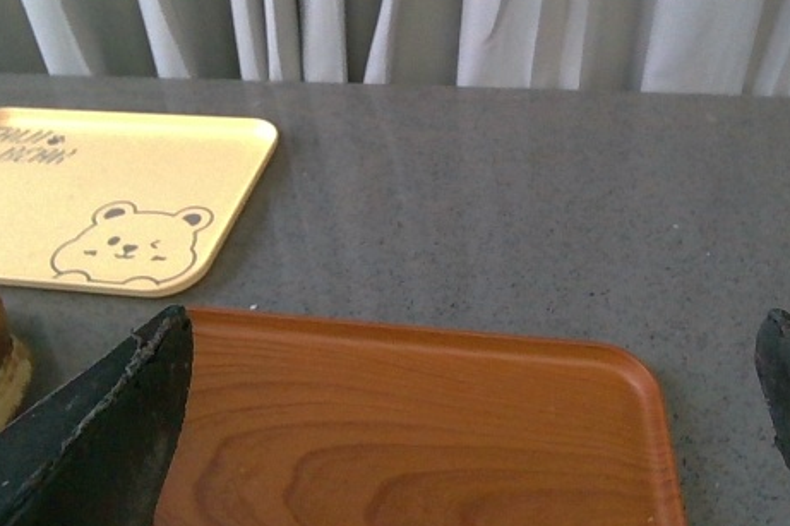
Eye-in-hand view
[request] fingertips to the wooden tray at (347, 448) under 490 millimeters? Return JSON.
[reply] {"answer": true}
